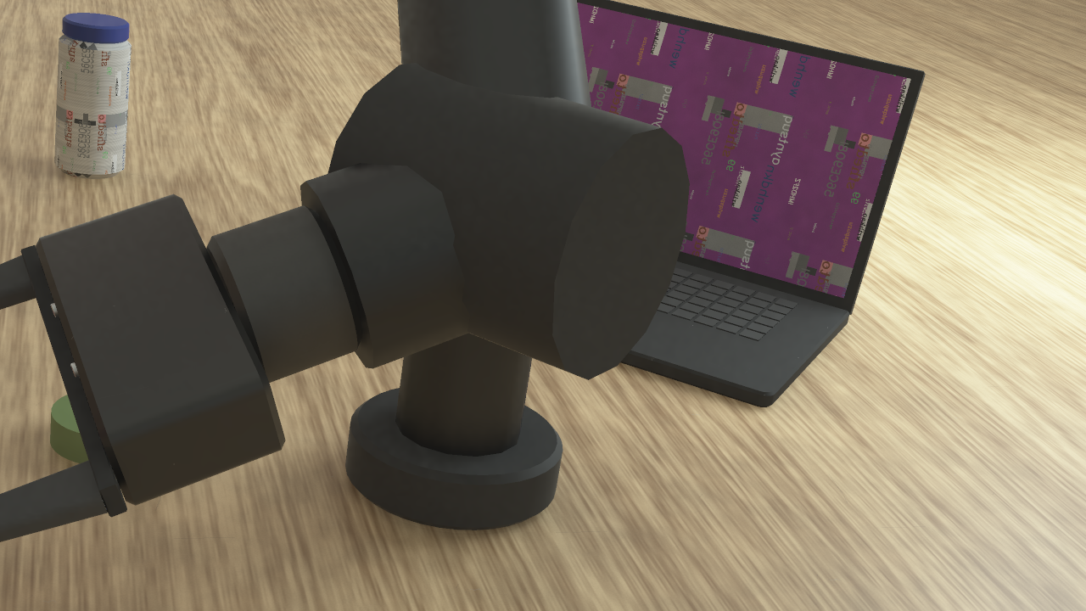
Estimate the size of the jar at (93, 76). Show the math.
True span ≈ 14.2 cm
Opposite edges: (89, 178), (96, 14)
Apparent span = sqrt((96 - 89)^2 + (178 - 14)^2) = 164 px
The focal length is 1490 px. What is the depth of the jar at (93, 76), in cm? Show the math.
Depth = focal length * true span / apparent span = 1490 * 14.2 / 164 = 129.0 cm
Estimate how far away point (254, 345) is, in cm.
52.0
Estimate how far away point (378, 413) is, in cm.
88.1
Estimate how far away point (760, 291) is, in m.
1.27
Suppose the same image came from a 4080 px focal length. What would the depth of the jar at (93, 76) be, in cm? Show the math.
Depth = focal length * true span / apparent span = 4080 * 14.2 / 164 = 353.3 cm
